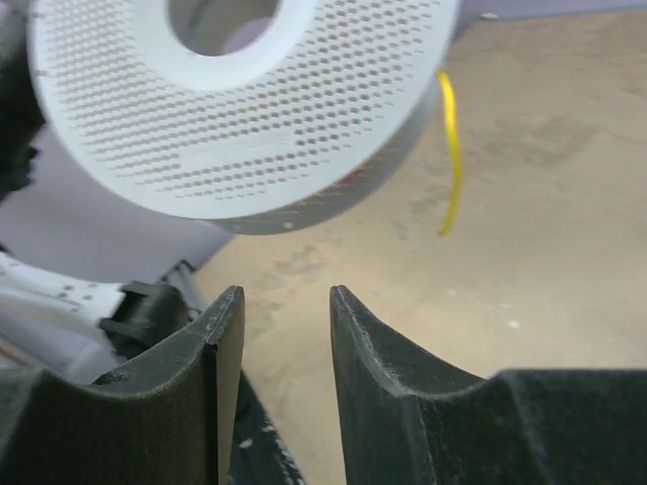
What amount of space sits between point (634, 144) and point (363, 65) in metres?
0.411

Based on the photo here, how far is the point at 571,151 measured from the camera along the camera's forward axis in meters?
0.499

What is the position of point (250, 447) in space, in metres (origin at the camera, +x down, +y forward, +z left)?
(0.209, 0.439, 0.076)

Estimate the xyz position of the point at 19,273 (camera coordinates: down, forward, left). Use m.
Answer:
(0.036, 0.477, 0.350)

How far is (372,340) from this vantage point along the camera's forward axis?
0.096m

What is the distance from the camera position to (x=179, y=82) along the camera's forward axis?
7.32 inches

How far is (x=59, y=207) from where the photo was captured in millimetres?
651

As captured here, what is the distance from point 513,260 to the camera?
0.440m

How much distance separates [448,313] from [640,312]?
0.149m

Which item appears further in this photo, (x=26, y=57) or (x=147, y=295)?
(x=147, y=295)

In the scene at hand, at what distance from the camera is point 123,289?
18.40 inches

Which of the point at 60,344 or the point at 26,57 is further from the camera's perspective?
the point at 60,344

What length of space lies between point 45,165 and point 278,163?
59.7 cm

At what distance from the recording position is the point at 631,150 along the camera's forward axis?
0.459 m

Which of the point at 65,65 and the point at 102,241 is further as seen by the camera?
the point at 102,241

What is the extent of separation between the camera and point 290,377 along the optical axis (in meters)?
0.482

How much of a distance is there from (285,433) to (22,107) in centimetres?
36.0
